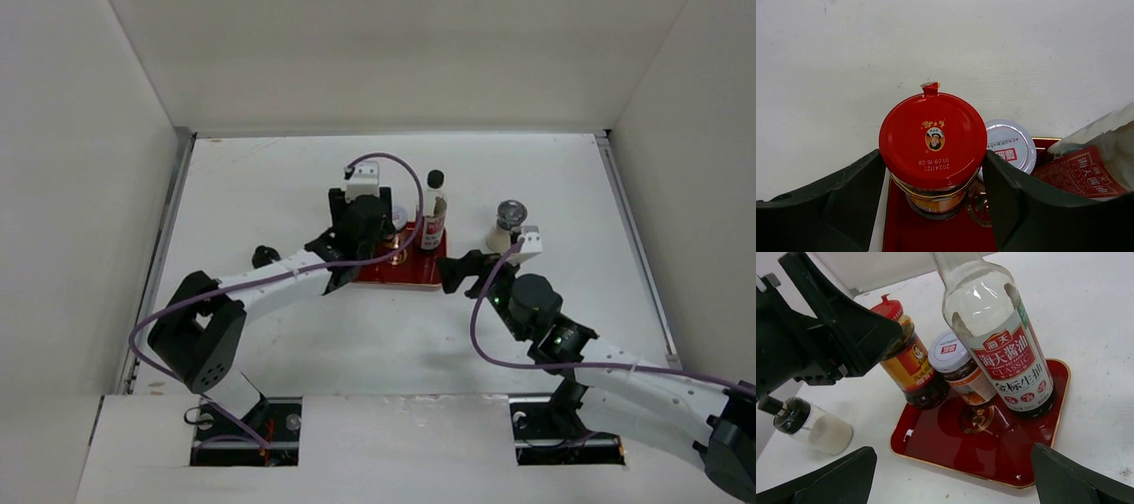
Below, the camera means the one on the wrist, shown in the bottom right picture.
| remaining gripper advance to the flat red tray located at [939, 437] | 14.6 centimeters. |
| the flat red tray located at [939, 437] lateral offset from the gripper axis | 2.5 centimeters left. |
